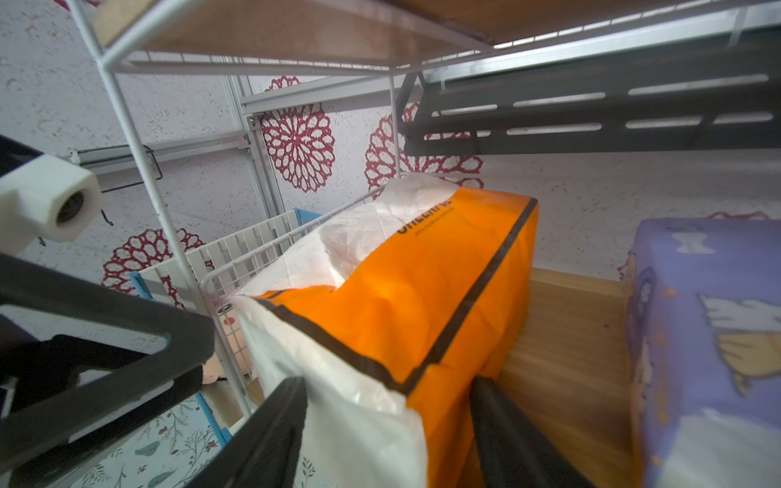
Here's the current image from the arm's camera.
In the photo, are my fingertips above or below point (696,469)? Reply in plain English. In the photo, the fingertips are above point (696,469).
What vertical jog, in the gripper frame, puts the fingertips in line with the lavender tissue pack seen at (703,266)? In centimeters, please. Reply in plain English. The gripper's vertical error to the lavender tissue pack seen at (703,266), expressed in its own frame, is 3.0 centimeters up.
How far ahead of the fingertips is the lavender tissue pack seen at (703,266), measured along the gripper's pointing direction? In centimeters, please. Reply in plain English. The lavender tissue pack seen at (703,266) lies ahead of the gripper tips, along the gripper axis, by 3.1 centimeters.
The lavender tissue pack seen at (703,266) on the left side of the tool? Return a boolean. false
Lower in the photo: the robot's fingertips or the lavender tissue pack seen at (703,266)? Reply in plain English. The robot's fingertips are lower in the photo.
